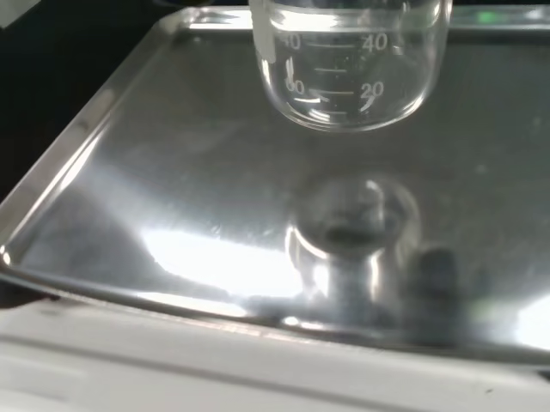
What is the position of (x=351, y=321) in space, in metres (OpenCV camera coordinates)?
(0.019, 0.029, 0.134)

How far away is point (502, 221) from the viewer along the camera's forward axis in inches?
5.84

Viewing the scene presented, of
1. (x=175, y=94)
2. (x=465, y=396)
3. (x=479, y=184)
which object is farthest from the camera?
(x=175, y=94)

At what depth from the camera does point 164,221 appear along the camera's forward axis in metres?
0.166

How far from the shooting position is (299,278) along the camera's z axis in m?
0.145

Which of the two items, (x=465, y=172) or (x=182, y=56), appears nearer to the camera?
(x=465, y=172)

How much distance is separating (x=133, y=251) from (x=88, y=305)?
2.1cm

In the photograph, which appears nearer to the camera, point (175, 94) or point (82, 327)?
point (82, 327)

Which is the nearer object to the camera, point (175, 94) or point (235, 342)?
point (235, 342)

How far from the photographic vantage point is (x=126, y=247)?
160 millimetres

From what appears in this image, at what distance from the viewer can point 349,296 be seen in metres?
0.139

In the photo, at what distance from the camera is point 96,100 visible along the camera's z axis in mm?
215

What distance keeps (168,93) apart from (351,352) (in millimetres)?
135

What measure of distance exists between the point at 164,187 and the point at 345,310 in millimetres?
77

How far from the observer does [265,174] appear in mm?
176

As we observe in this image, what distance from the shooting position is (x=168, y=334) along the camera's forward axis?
5.80 inches

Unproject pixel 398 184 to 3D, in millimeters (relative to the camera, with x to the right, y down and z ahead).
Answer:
(38, -7, 165)

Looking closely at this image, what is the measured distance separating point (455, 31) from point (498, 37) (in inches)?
0.70

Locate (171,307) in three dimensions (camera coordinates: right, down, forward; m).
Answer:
(-0.029, 0.028, 0.143)

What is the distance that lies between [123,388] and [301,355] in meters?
0.047

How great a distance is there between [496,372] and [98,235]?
11.9cm

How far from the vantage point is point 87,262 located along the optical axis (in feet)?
0.518

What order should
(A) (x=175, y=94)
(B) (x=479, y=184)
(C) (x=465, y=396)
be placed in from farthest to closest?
1. (A) (x=175, y=94)
2. (B) (x=479, y=184)
3. (C) (x=465, y=396)
